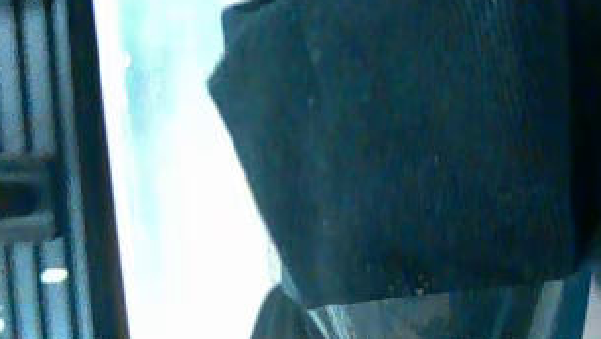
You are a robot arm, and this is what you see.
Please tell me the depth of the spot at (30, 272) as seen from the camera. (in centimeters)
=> Depth: 38.3 centimeters.
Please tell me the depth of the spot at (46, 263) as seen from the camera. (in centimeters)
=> Depth: 37.8 centimeters.
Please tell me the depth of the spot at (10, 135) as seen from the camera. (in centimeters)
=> Depth: 39.2 centimeters.
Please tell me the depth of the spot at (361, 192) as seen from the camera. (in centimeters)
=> Depth: 7.5 centimeters.
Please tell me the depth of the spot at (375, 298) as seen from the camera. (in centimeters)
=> Depth: 7.4 centimeters.
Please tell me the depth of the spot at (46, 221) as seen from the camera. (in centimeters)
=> Depth: 37.6 centimeters.
